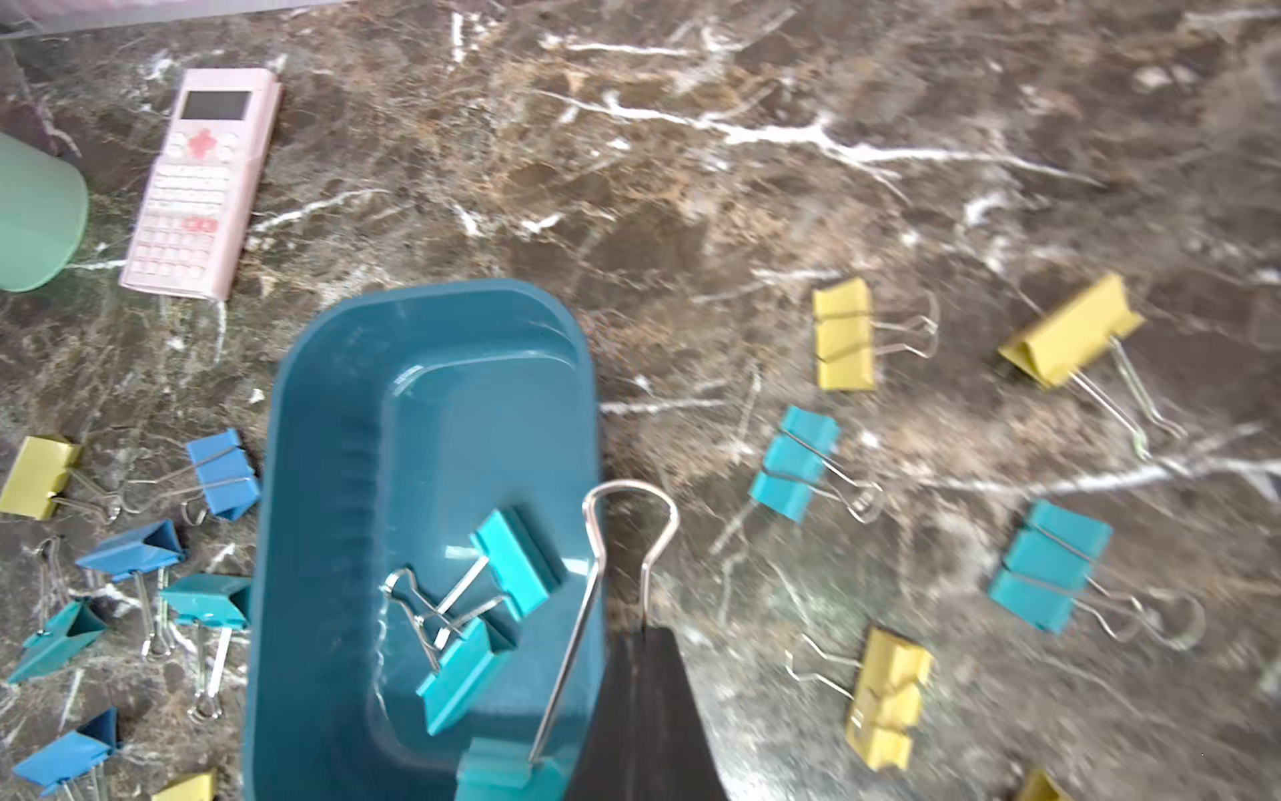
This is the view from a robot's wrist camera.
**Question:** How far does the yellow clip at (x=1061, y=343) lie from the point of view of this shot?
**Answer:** 21.3 cm or so.

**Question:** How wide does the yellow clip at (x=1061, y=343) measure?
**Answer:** Roughly 3.0 cm.

